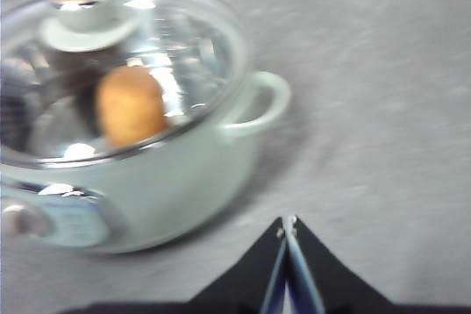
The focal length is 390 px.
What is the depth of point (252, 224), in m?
0.378
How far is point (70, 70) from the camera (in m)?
0.390
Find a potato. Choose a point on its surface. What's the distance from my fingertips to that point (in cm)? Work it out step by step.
Where the fingertips would meet: pixel (287, 226), depth ≈ 13.4 cm
Potato: pixel (130, 104), depth ≈ 33.1 cm
Ahead = object depth - fingertip depth = 33.1 - 13.4 = 19.7 cm
Right of the fingertips ≈ -13.1 cm
Down from the fingertips ≈ -6.4 cm
Total distance = √(ahead² + right² + down²) = √(19.7² + (-13.1)² + (-6.4)²) = 24.5 cm
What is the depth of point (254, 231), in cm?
37.3
